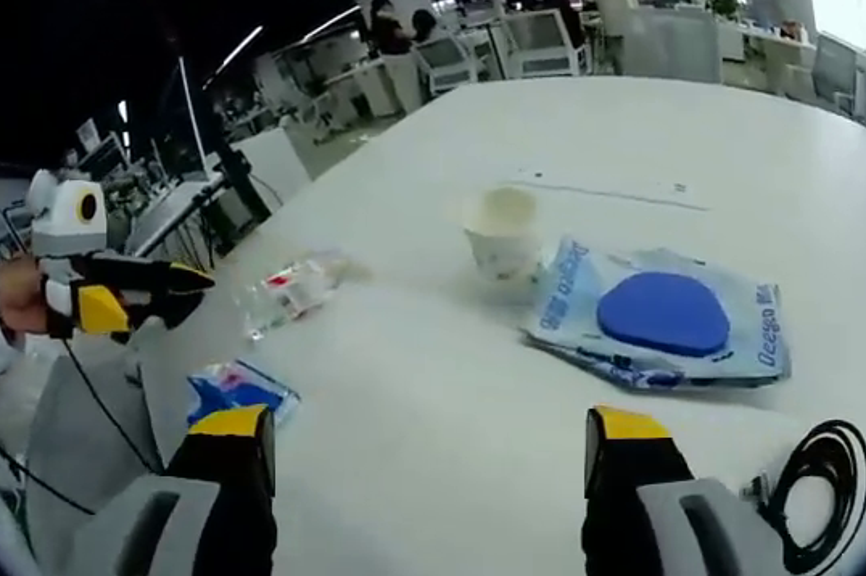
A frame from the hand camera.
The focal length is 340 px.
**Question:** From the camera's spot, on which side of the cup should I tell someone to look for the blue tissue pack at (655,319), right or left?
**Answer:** right

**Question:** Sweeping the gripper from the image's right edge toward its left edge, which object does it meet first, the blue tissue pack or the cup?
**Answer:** the blue tissue pack

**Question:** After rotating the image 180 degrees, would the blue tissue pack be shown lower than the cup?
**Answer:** no

